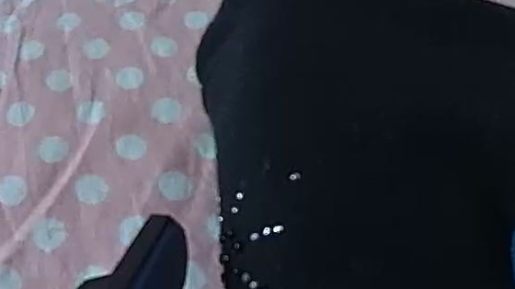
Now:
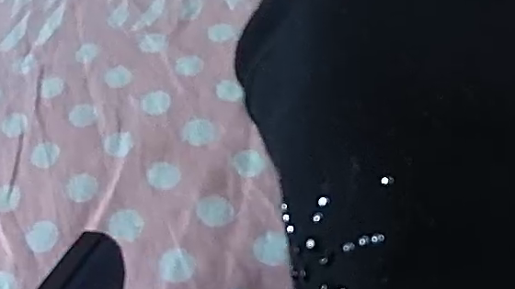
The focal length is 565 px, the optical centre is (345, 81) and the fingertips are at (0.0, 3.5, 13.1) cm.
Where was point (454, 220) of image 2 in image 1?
[392, 220]
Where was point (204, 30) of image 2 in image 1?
[181, 15]
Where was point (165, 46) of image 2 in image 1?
[143, 25]
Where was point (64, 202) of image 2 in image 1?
[35, 161]
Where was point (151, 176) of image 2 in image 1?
[118, 146]
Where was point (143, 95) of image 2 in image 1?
[118, 69]
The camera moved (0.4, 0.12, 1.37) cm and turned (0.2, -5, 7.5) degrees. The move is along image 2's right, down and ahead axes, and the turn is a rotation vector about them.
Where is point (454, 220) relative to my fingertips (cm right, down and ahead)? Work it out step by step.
In image 1: (392, 220)
Lens distortion: small
Without the rotation = (392, 220) rotated by (-0.2, 5, -7.5) degrees = (460, 213)
Parallax in y = 213 - 220 = -7 px, too small to triangulate
Depth ≈ 10.3 cm
Right of the camera = (x - centre x) * depth / focal length = (454 - 345) * 10.3 / 565 = 2.0 cm
Down from the camera = (y - centre y) * depth / focal length = (220 - 81) * 10.3 / 565 = 2.5 cm
Offset = (right, down, depth) - fingertips = (2.0, 2.5, 10.3) - (0.0, 3.5, 13.1) = (2.0, -1.0, -2.8) cm
Between the fingers? maybe
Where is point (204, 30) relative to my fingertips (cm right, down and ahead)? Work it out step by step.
In image 1: (181, 15)
Lens distortion: too large to triangulate
Depth ≈ 20.2 cm
Right of the camera ≈ -5.2 cm
Down from the camera ≈ -1.9 cm
Offset = (right, down, depth) - fingertips = (-5.2, -1.9, 20.2) - (0.0, 3.5, 13.1) = (-5.2, -5.4, 7.1) cm
Between the fingers? no
